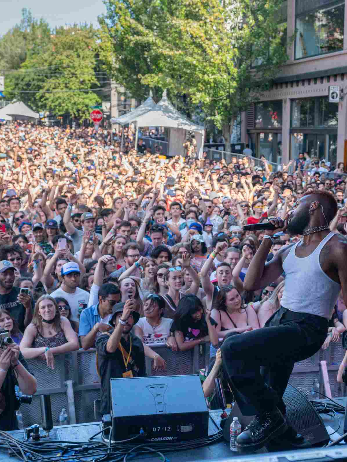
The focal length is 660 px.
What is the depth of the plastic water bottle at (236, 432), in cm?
445.3
